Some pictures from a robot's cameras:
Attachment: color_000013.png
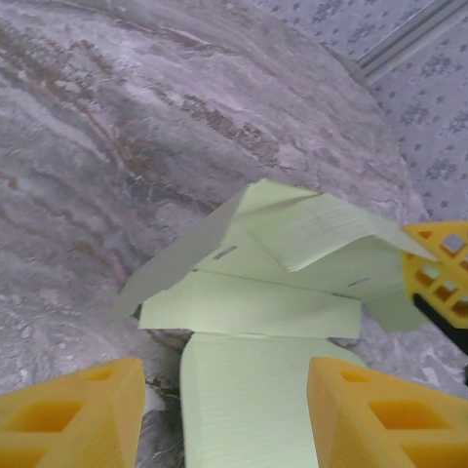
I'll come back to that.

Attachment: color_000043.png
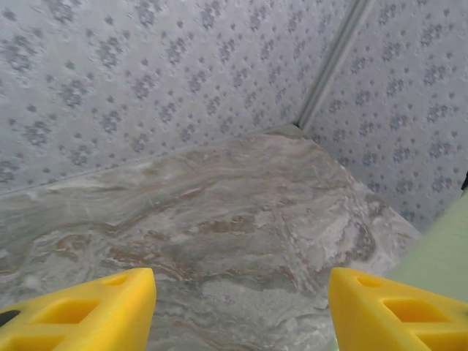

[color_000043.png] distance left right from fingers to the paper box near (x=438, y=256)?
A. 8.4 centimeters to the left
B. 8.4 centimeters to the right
B. 8.4 centimeters to the right
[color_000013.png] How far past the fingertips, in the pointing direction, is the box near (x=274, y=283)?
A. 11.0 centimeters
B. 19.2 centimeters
B. 19.2 centimeters
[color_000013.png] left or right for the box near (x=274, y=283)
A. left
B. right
B. right
